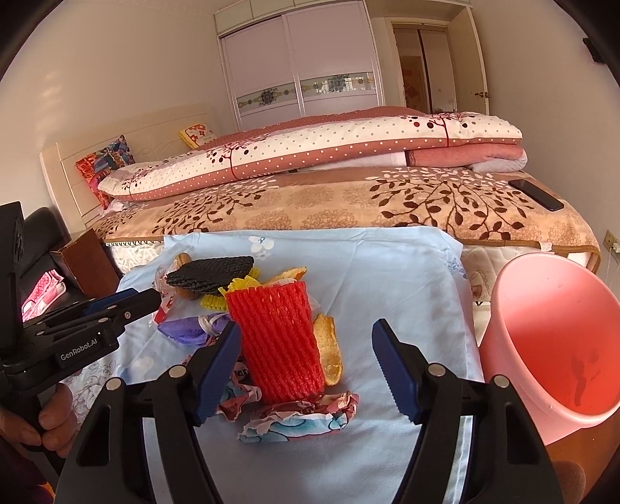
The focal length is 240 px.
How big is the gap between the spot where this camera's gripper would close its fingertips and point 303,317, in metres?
0.035

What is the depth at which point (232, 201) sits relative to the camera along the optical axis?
0.561 m

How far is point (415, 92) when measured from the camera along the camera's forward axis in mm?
2404

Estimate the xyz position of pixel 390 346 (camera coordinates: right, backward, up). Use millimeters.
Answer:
(33, -88, -33)

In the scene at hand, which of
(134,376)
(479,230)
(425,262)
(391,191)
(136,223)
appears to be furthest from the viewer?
(136,223)

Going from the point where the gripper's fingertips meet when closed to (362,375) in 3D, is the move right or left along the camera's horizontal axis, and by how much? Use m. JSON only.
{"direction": "right", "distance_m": 0.044}

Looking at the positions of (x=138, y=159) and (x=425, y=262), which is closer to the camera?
(x=425, y=262)

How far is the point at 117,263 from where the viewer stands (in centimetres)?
76.5

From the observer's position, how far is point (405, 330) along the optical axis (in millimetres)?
206

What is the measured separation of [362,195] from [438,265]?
241 millimetres

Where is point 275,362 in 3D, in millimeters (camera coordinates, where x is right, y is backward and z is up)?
(-23, -157, -69)

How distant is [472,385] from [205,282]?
0.857 feet

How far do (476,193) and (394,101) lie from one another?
2692 millimetres

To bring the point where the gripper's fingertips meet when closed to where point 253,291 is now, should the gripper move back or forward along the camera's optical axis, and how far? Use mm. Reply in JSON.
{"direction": "forward", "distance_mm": 39}

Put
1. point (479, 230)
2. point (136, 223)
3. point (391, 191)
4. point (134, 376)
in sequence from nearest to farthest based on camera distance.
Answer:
point (134, 376) → point (479, 230) → point (391, 191) → point (136, 223)

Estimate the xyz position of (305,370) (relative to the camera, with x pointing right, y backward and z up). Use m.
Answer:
(-0.002, -0.157, -0.075)

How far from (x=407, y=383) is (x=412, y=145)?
23.10 inches

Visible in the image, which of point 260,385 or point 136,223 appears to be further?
point 136,223

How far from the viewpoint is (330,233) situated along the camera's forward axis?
353mm

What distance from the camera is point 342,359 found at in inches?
7.69

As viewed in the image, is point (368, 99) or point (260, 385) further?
point (368, 99)

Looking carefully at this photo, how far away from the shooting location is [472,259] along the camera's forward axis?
0.369 m

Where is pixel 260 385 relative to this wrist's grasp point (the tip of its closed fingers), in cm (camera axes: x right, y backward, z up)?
(-3.6, -2.6, -5.2)

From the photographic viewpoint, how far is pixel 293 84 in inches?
81.45

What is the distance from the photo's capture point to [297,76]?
2.002 metres

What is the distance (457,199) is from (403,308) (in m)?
0.285

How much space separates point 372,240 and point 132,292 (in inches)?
11.76
